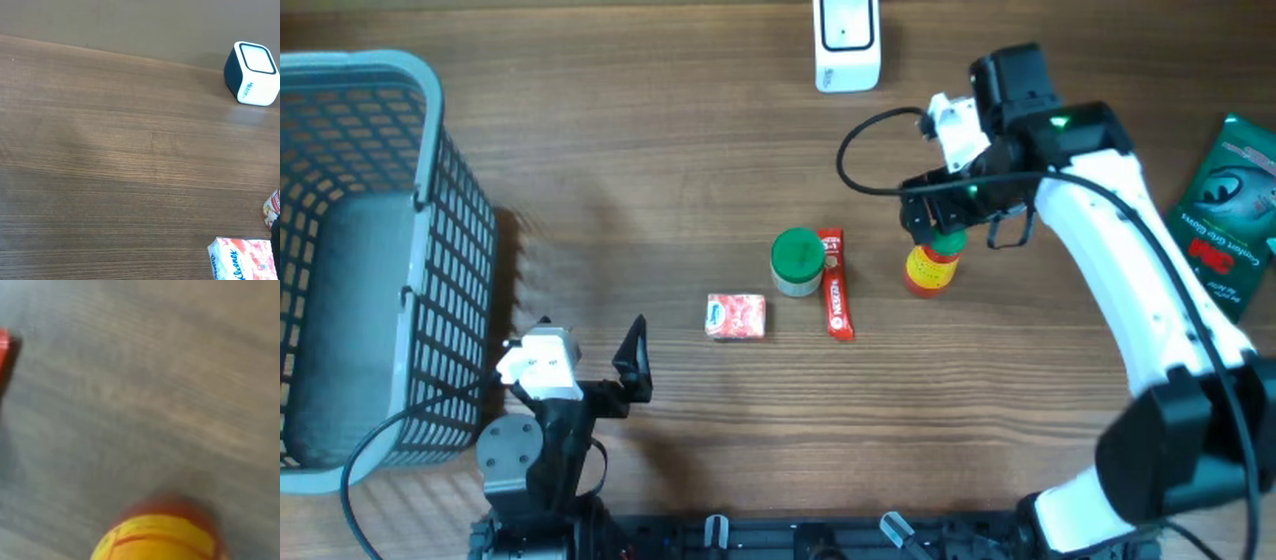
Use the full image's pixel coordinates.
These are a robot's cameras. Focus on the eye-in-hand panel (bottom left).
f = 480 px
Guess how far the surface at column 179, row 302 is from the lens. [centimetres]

23.0 cm, roughly.

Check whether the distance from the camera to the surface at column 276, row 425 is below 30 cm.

Yep.

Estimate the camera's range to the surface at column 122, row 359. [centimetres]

The depth is 23.6 cm.

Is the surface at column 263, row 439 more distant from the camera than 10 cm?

Yep.

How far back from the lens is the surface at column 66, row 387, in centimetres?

Its depth is about 24.1 cm.

